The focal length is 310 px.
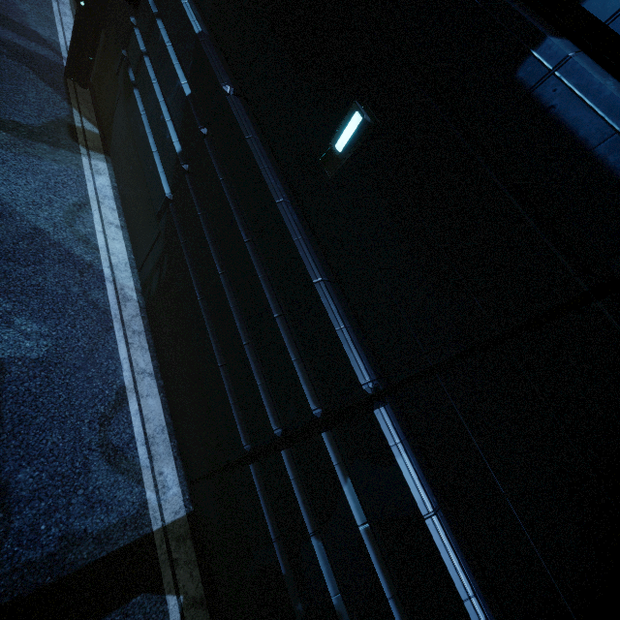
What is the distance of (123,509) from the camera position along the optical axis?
629 cm

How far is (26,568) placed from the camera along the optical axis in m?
5.11

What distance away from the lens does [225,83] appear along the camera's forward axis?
5.86m

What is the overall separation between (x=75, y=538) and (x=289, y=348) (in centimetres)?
543

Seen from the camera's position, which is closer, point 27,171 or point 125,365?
point 125,365

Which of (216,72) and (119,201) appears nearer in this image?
(216,72)

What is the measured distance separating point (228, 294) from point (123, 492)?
4.74 meters

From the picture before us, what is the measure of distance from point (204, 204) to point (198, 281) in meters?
1.57

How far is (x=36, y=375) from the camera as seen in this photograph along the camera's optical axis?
6.50m

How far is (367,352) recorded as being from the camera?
4.10m

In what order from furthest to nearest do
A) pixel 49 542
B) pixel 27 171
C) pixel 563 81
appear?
pixel 27 171
pixel 49 542
pixel 563 81

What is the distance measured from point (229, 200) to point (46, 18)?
15.5 m

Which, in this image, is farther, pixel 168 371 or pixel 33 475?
pixel 168 371

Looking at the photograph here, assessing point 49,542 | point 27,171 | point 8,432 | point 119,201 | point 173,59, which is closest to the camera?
point 49,542

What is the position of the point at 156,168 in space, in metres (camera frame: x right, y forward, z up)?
(-3.88, 7.83, 3.58)

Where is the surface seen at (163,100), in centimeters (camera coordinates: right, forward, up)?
(-365, 772, 522)

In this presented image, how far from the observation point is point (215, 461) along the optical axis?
640cm

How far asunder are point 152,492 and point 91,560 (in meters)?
1.37

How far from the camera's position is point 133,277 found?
9.16 meters

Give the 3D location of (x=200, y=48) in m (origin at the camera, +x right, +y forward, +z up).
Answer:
(-2.26, 6.36, 5.36)

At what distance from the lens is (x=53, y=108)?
10562mm

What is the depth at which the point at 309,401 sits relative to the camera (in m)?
4.37

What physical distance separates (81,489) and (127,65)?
11.3 m
